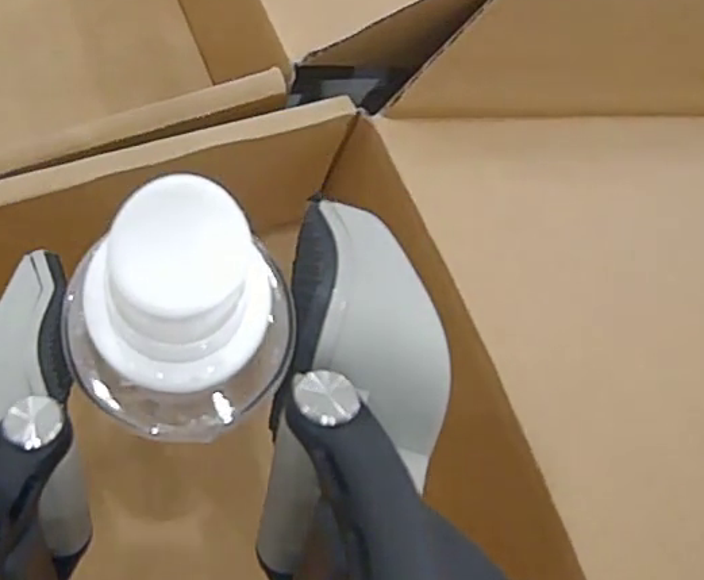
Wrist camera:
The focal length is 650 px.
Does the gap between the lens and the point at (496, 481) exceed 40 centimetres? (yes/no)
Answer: No.
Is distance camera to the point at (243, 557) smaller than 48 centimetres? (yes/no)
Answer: Yes.
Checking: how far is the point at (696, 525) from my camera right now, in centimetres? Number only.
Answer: 19.5
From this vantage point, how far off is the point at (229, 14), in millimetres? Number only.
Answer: 226
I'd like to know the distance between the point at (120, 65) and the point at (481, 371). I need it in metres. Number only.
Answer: 0.188
